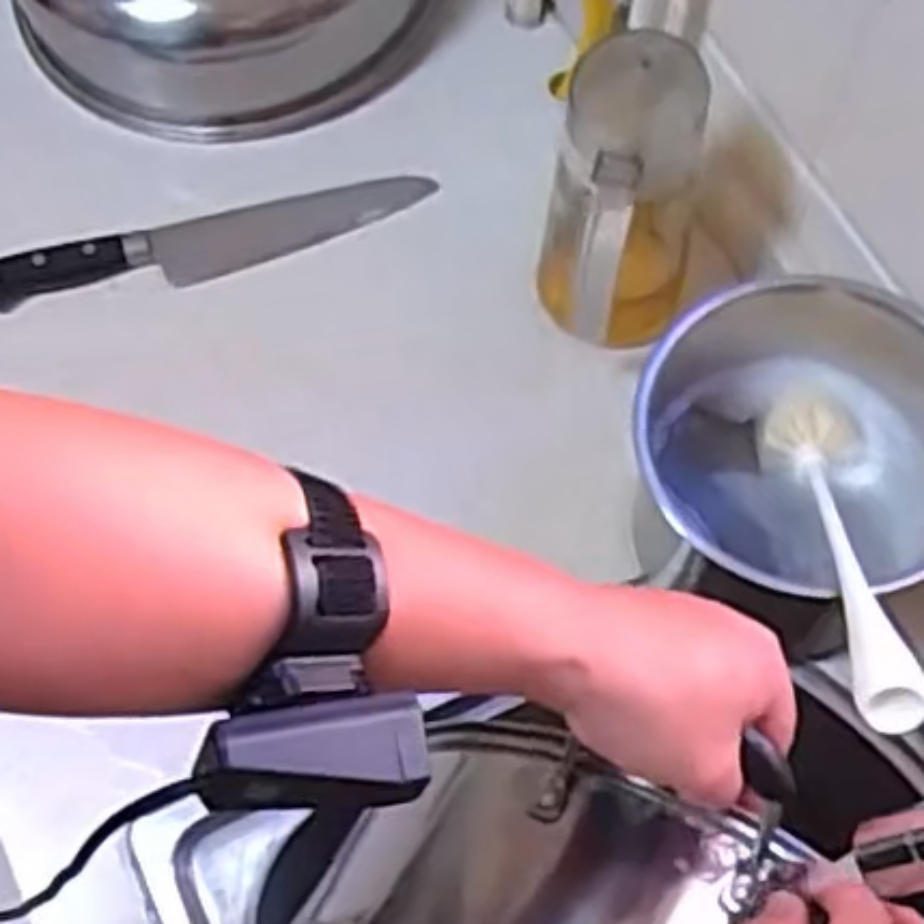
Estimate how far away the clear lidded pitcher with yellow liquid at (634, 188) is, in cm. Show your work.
Opposite edges: (646, 27), (602, 347)
Real size ≈ 17.6 cm
Size in pixels = √((646 - 602)² + (347 - 27)²) = 323 px
Focal length ≈ 1330 px
Distance = focal length × real size / size in pixels = 1330 × 17.6 / 323 = 72.5 cm
